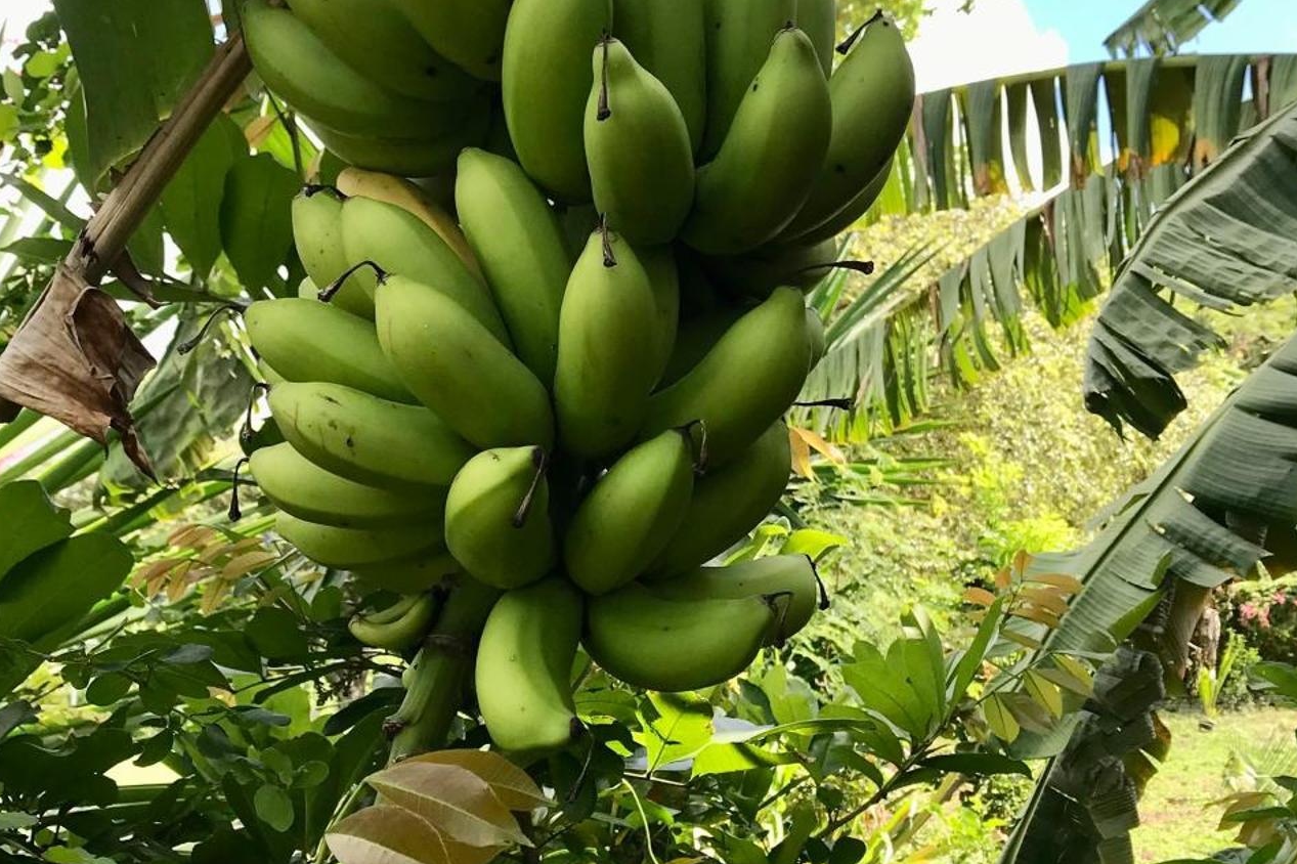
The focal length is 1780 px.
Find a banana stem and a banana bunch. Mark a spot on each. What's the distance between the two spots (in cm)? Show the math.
Banana stem: pixel (438, 673), depth ≈ 86.8 cm
Banana bunch: pixel (553, 249), depth ≈ 90.4 cm
Difference across the image ≈ 21.8 cm
Depth difference = 90.4 − 86.8 = 3.6 cm
Distance = √(difference across the image² + depth difference²) = √(21.8² + 3.6²) = 22.1 cm
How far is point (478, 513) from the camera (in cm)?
81.3
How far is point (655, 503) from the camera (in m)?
0.818
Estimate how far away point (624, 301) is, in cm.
83.2
